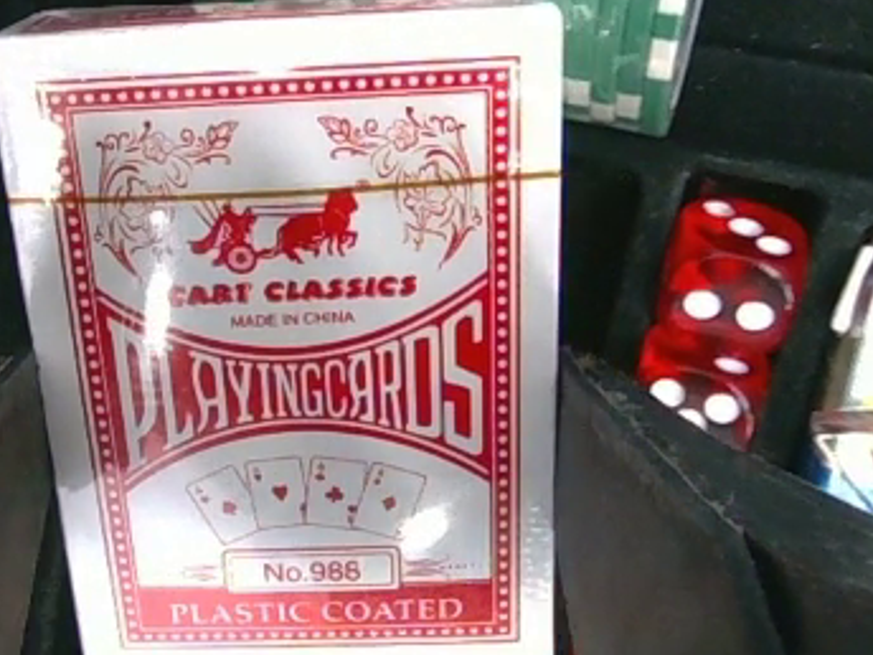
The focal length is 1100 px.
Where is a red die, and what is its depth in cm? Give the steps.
Pixel: (729, 298)
Edge pixels: (670, 276), (786, 321)
Apparent size = √((786 - 670)² + (321 - 276)²) = 124 px
Real size ≈ 1.7 cm
Distance = focal length × real size / apparent size = 1100 × 1.7 / 124 = 15.1 cm
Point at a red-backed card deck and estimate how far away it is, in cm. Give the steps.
Pixel: (280, 163)
Edge pixels: (34, 339), (554, 329)
Apparent size = √((554 - 34)² + (339 - 329)²) = 520 px
Real size ≈ 6.3 cm
Distance = focal length × real size / apparent size = 1100 × 6.3 / 520 = 13.3 cm
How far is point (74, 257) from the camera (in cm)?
13.0
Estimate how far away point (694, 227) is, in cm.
15.7
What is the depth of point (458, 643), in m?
0.146
